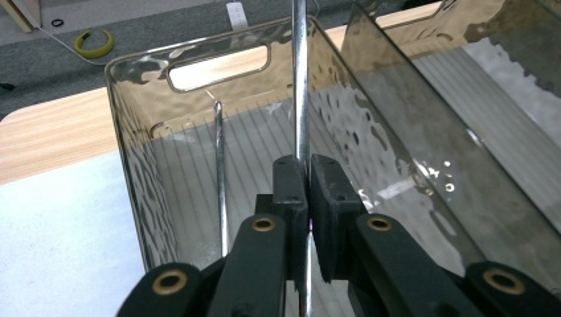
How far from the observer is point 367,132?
0.201m

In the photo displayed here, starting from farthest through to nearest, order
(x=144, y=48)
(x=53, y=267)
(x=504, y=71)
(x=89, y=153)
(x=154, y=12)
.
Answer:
(x=154, y=12), (x=144, y=48), (x=504, y=71), (x=89, y=153), (x=53, y=267)

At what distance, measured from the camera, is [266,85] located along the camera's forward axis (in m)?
0.271

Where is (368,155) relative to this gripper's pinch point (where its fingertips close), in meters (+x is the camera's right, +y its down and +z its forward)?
(0.055, -0.010, 0.096)

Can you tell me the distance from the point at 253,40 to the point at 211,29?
125.4cm

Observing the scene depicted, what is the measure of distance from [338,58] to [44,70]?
1437 mm

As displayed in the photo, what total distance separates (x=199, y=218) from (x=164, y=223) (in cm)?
3.1

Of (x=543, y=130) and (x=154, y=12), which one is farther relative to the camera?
(x=154, y=12)

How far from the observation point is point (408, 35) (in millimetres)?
307

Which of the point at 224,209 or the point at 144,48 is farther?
the point at 144,48

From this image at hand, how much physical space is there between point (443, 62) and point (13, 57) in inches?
63.48

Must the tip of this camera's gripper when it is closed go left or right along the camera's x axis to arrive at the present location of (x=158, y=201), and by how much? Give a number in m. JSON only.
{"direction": "left", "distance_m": 0.093}

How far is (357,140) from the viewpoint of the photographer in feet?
0.713

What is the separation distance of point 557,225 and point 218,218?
0.270 metres

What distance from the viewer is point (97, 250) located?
20.3 centimetres

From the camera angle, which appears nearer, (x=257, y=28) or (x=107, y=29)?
(x=257, y=28)

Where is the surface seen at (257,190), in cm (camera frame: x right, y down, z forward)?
(-1.8, 2.6, 23.0)

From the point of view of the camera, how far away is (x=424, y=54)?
0.317m

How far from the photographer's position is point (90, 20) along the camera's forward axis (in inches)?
52.46

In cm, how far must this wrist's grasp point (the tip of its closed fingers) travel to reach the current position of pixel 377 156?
10.4

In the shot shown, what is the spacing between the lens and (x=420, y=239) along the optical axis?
0.183 m

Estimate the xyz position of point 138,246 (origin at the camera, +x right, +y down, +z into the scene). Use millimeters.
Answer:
(-103, 63, 206)

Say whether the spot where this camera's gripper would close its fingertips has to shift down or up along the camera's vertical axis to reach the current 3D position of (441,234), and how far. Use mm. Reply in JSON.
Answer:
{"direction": "down", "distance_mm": 36}

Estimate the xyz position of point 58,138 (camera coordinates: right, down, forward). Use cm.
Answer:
(-20.7, -2.0, 26.6)

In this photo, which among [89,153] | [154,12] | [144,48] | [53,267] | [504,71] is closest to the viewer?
[53,267]

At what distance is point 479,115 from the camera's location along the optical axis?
27.9 cm

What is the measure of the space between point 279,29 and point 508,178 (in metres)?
0.182
